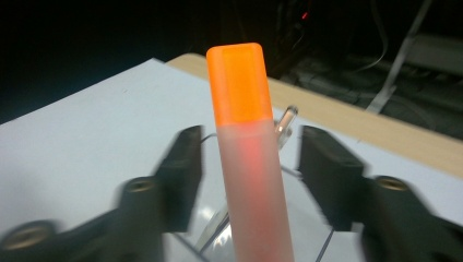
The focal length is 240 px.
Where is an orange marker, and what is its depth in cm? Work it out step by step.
Location: (248, 158)
Endpoints: (221, 158), (277, 150)
Apparent span = √((277 − 221)² + (158 − 150)²) = 57 px
Physical span ≈ 2.2 cm
Distance = focal length × physical span / apparent span = 240 × 2.2 / 57 = 9.3 cm
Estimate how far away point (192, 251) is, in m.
0.19
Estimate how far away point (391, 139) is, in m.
0.31
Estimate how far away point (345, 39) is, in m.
1.43
